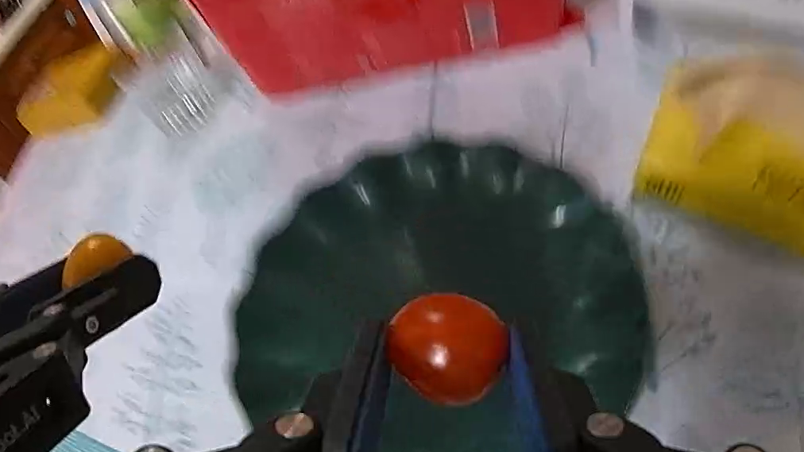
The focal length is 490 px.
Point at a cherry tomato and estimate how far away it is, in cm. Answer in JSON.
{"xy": [446, 342], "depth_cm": 10.9}
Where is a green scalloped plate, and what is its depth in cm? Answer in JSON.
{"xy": [491, 224], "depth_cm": 29.7}
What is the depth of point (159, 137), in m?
0.433
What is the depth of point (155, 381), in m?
0.290
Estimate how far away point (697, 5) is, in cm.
27.2
